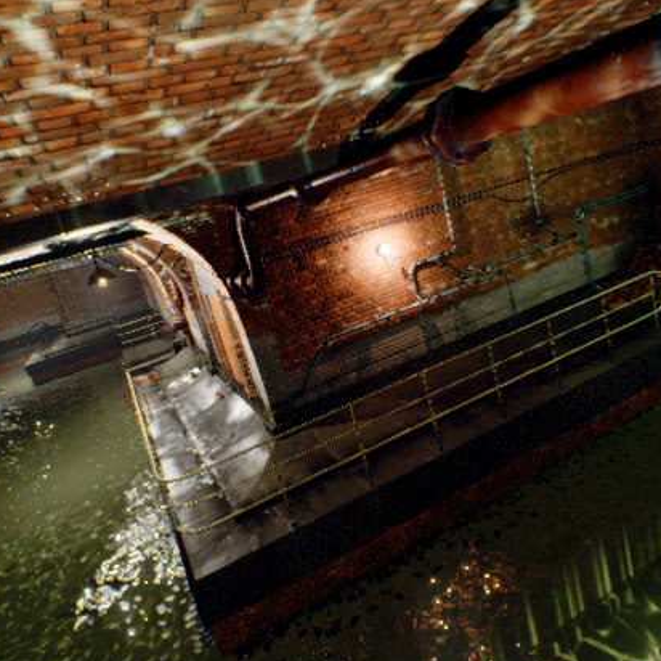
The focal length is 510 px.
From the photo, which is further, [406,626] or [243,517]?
[406,626]

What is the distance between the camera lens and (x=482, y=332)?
10722mm

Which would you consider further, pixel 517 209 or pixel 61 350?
pixel 61 350

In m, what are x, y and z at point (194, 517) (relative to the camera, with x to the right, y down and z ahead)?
(-2.11, 2.88, 7.92)

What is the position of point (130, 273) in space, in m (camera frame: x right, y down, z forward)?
(-12.30, -3.53, 31.00)

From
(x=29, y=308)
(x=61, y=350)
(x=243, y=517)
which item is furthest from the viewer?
(x=29, y=308)

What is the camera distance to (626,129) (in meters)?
11.9

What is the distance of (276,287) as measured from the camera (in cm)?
887

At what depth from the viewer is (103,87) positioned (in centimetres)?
199

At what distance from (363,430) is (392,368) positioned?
5.13ft

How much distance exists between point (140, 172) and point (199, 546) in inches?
227

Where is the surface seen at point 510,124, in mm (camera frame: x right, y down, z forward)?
(803, -926, 2309)

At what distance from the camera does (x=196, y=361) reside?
15867 mm

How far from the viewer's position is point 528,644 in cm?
921

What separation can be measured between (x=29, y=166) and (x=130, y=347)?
21.4m

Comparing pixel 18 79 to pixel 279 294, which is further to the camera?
pixel 279 294

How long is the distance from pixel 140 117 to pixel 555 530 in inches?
372

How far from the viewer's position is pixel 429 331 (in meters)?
10.3

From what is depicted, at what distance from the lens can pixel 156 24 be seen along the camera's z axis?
66.0 inches

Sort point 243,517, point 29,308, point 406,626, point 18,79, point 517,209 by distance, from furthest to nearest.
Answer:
point 29,308
point 517,209
point 406,626
point 243,517
point 18,79

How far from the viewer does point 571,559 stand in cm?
942

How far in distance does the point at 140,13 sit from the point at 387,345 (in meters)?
8.62

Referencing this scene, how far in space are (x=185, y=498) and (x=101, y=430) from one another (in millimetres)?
22691
